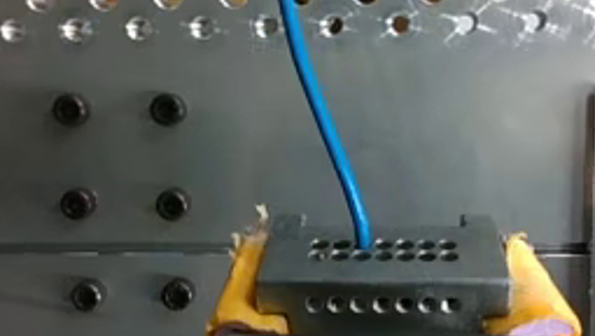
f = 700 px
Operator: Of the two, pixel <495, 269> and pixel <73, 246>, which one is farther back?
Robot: pixel <73, 246>
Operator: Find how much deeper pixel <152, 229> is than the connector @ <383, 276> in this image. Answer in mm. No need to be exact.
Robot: around 118 mm
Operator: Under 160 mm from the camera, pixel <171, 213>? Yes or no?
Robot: no
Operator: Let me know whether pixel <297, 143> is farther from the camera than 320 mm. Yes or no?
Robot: no
